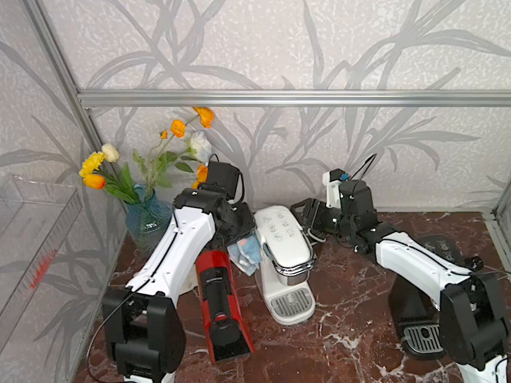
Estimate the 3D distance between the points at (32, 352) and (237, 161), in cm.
68.8
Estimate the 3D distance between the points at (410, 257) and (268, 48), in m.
0.586
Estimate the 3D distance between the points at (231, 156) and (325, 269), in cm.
42.2
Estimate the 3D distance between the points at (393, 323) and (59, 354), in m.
0.816
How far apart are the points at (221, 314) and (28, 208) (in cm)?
47.5
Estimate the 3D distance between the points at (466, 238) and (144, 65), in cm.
99.3
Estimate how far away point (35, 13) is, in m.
0.795
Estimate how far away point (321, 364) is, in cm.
91.6
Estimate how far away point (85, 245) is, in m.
1.036
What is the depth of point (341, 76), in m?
0.946
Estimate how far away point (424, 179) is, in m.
1.195
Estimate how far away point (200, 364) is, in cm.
91.7
